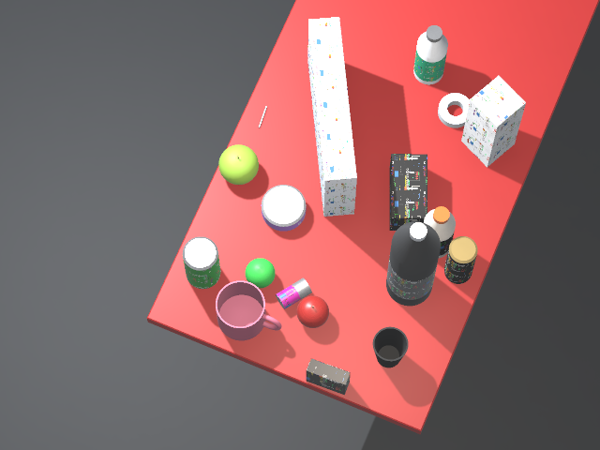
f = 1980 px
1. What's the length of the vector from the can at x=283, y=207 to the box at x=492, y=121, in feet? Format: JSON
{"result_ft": 1.4}
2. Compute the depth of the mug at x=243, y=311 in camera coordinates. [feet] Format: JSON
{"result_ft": 12.3}
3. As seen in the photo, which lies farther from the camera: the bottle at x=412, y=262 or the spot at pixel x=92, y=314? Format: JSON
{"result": "spot at pixel x=92, y=314"}
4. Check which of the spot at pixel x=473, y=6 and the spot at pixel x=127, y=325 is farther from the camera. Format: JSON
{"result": "spot at pixel x=127, y=325"}
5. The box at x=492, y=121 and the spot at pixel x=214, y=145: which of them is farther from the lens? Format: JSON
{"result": "spot at pixel x=214, y=145"}
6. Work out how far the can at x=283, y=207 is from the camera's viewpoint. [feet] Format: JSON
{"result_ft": 12.4}
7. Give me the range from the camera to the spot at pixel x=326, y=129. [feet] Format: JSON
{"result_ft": 12.0}
